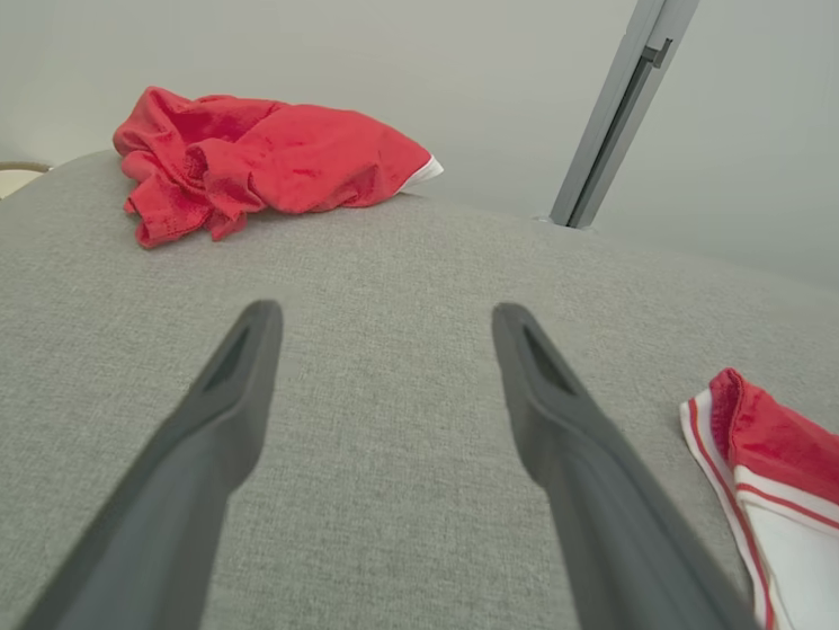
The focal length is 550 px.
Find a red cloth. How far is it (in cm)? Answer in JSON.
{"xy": [232, 157], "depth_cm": 35.4}
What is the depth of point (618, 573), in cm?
5.9
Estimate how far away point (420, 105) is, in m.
0.735
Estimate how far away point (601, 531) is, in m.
0.064
